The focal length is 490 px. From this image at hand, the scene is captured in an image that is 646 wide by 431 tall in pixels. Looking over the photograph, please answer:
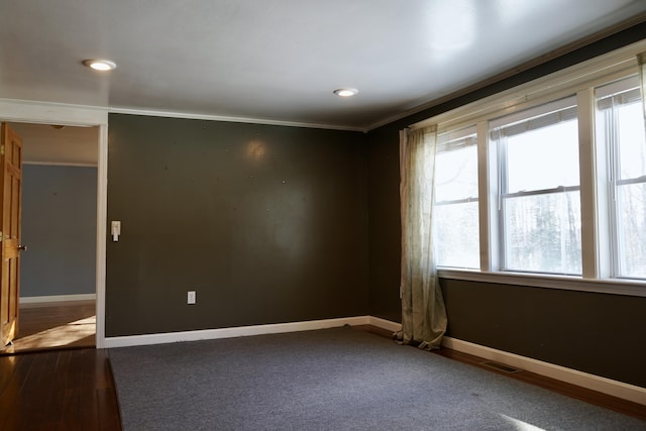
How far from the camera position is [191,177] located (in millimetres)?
4852

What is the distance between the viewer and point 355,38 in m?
3.03

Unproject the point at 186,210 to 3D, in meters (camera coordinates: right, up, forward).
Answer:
(-1.34, 0.05, 4.82)

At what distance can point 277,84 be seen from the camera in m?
3.91

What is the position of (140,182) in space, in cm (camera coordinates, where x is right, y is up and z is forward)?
(-172, 32, 468)

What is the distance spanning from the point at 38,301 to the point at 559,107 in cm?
796

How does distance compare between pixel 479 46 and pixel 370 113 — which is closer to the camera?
pixel 479 46

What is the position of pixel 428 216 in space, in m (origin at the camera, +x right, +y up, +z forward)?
(0.93, -0.01, 4.35)

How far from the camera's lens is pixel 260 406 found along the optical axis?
2.85 meters

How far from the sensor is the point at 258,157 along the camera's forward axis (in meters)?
5.14

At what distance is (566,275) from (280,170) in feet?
9.76

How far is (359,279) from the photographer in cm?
550

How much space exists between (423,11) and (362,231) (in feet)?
10.3

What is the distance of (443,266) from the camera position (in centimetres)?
442

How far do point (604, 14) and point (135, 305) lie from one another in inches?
167

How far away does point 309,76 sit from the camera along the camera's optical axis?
3.72m

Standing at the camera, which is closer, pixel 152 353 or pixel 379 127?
pixel 152 353

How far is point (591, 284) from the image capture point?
306cm

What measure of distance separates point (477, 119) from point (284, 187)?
6.98 feet

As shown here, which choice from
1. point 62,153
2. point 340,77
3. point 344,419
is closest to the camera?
point 344,419

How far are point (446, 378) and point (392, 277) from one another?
180cm

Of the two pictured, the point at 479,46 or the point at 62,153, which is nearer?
the point at 479,46

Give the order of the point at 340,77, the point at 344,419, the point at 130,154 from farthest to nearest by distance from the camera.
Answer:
the point at 130,154 > the point at 340,77 > the point at 344,419
